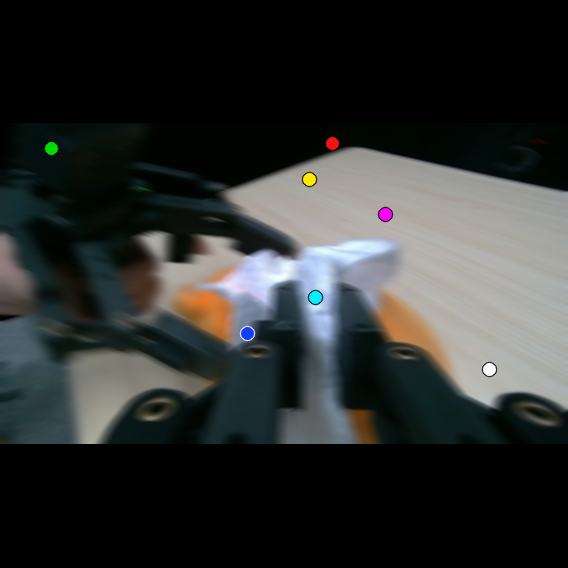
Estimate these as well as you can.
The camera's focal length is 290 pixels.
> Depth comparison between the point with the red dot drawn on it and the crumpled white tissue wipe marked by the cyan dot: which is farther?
the point with the red dot drawn on it
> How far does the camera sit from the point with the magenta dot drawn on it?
about 39.6 cm
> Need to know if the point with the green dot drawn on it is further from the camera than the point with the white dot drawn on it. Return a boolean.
false
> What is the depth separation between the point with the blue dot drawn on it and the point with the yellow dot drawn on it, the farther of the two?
about 42.0 cm
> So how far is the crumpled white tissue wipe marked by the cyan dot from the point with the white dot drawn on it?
about 18.9 cm
